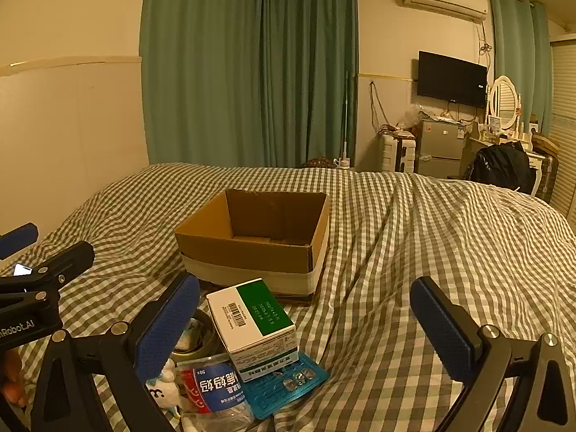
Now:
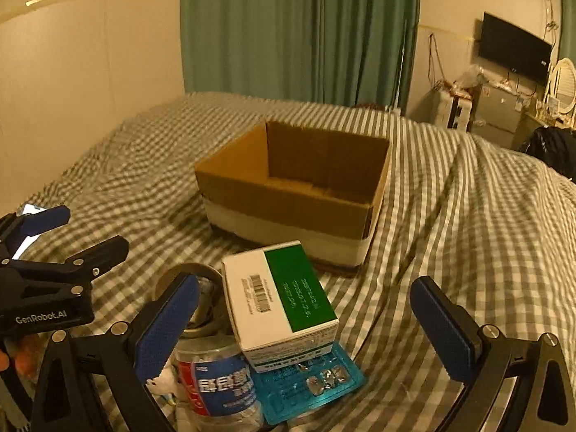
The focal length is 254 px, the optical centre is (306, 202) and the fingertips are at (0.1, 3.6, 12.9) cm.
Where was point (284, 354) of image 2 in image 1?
[261, 358]
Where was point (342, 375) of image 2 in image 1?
[310, 375]
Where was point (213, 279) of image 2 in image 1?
[200, 318]
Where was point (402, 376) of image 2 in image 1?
[358, 370]
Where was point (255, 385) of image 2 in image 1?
[243, 389]
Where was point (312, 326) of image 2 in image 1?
[276, 330]
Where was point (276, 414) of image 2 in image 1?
[262, 410]
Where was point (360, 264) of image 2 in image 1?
[312, 293]
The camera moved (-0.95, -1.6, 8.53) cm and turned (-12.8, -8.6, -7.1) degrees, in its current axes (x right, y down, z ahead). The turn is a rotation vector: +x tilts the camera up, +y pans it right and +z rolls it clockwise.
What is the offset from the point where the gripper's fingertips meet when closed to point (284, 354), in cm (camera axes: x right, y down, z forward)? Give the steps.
In image 1: (261, 358)
Lens distortion: too large to triangulate
Estimated depth ~ 17.0 cm
Right of the camera ~ -1.7 cm
Down from the camera ~ 11.7 cm
From the fingertips = (right, down, depth) - fingertips = (-1.7, 11.7, 17.0) - (0.1, 3.6, 12.9) = (-1.8, 8.1, 4.1) cm
Would closing now pinch that exact spot? no
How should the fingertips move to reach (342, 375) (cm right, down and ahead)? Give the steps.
In image 1: (310, 375)
Lens distortion: large, but it has little effect on this depth
Corrected for the turn = (310, 375) rotated by (12.8, 8.6, 7.1) degrees = (330, 304)
Disparity in y = 304 - 375 = -71 px
Pixels from centre = 304 - 202 = 102 px
Depth = (focal length * move down - pixels from centre * move ahead) / disparity = (254 * (-1.6) - 102 * 8.53) / (-71) = (-406.4 - 870.06) / (-71) = -1276.46 / (-71) = 18.0 cm
Right of the camera ~ 3.1 cm
Down from the camera ~ 14.9 cm
From the fingertips = (right, down, depth) - fingertips = (3.1, 14.9, 18.0) - (0.1, 3.6, 12.9) = (3.0, 11.3, 5.1) cm
Would closing now pinch that exact spot? no
